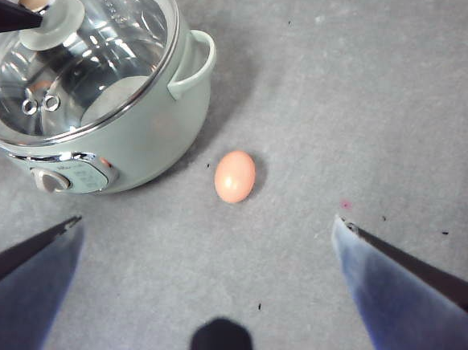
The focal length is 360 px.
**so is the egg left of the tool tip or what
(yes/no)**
no

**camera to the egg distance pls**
~375 mm

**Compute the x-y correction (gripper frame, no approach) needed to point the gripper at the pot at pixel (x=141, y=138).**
left by 73 mm; down by 40 mm

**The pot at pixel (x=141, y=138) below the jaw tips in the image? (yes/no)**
no

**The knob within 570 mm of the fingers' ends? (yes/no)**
yes

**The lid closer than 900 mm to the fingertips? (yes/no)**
yes

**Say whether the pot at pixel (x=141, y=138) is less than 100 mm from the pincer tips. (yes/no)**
no

